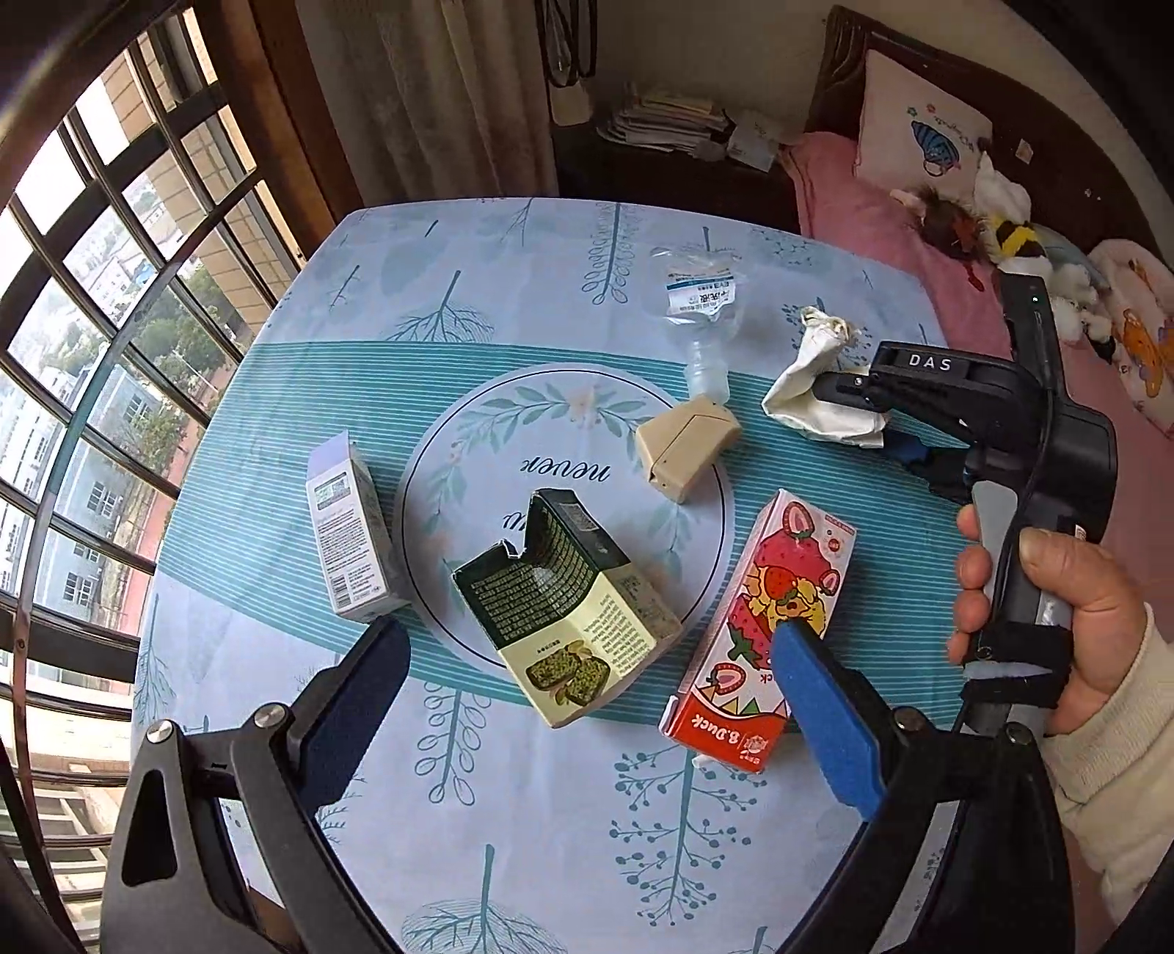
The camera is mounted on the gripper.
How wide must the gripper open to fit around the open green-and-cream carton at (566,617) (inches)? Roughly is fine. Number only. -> 3
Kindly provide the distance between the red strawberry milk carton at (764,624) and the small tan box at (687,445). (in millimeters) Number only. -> 106
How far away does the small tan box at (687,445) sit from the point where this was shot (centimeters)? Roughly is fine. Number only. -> 25
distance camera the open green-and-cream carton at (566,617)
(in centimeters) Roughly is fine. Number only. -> 22
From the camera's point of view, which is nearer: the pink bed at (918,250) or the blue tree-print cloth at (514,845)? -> blue tree-print cloth
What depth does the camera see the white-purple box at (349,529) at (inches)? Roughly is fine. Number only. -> 9
